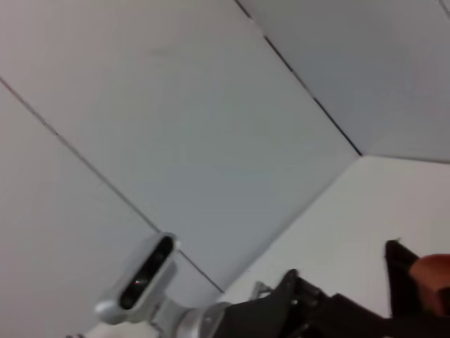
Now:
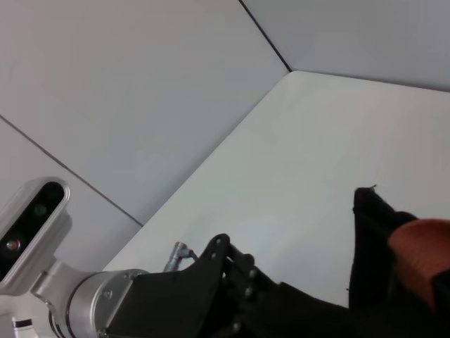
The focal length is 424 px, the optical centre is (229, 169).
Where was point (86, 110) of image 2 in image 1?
[184, 188]
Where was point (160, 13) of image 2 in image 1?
[247, 110]
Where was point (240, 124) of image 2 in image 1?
[315, 202]
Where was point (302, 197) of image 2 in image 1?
[371, 265]
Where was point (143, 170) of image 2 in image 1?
[227, 241]
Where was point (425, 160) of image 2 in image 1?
out of view
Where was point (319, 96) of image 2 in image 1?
[387, 177]
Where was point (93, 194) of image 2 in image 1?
[184, 261]
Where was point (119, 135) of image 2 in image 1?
[208, 209]
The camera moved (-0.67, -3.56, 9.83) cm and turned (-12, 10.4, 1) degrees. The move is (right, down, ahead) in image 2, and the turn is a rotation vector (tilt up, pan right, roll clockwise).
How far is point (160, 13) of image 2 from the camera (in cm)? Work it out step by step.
Same point in image 1: (247, 110)
Lens distortion: small
Corrected for the turn = (247, 110) rotated by (12, -10.4, -1) degrees = (166, 14)
Parallax in x = 166 − 160 = 6 px, too small to triangulate
Depth by eye ≈ 69.3 cm
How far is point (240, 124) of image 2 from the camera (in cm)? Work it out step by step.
Same point in image 1: (315, 202)
Lens distortion: small
Corrected for the turn = (315, 202) rotated by (12, -10.4, -1) degrees = (237, 112)
Parallax in y = 112 − 124 = -12 px
Pixels from centre = 112 − 169 = -57 px
Depth = (focal length × move down − pixels from centre × move ahead) / parallax = (424 × (-3.56) − (-57) × 9.83) / (-12) = (-1509.44 − (-560.31)) / (-12) = -949.13 / (-12) = 79.1 cm
